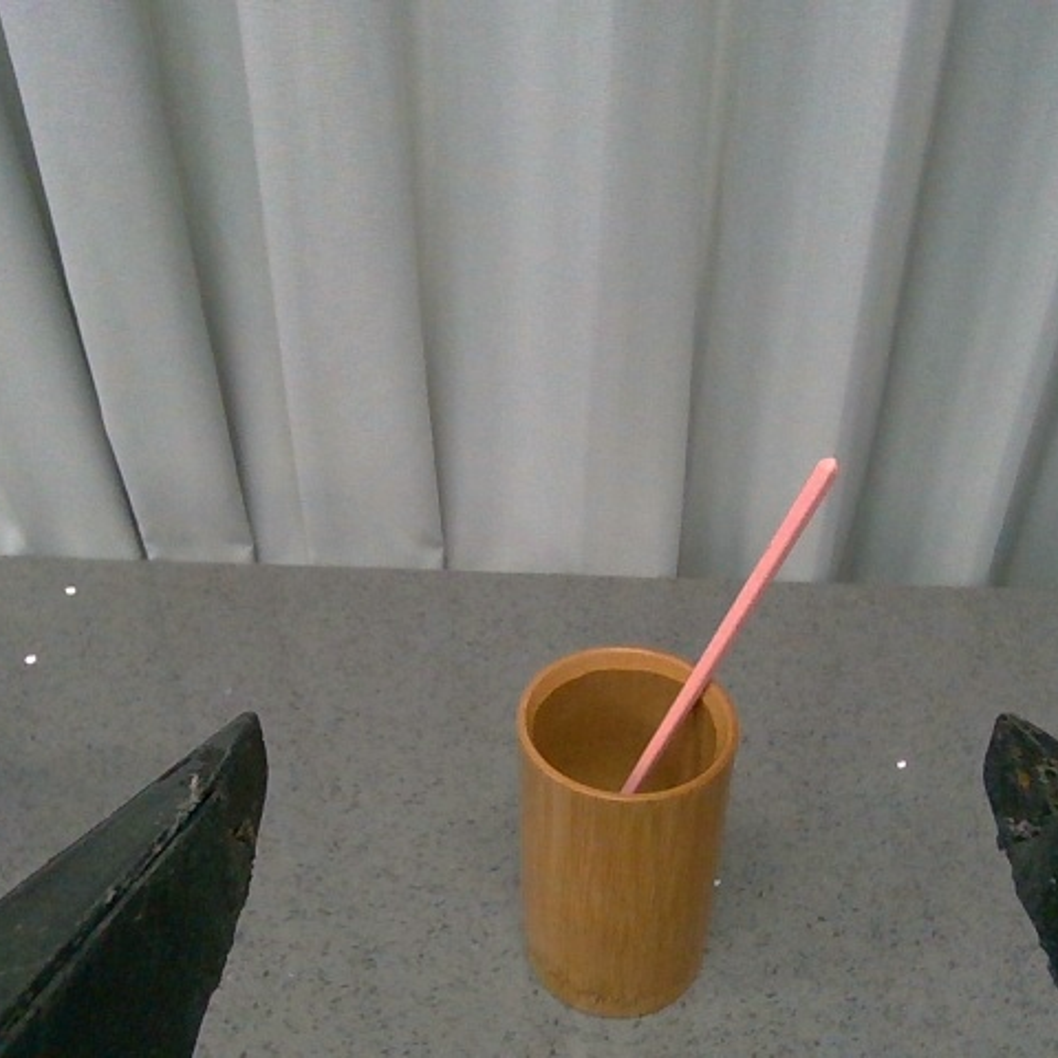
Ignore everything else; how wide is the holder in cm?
7.3 cm
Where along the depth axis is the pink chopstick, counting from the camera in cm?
32.3 cm
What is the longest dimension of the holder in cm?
14.6 cm
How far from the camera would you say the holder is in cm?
30.6 cm
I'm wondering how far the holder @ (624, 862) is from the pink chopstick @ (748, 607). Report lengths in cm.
10.1 cm
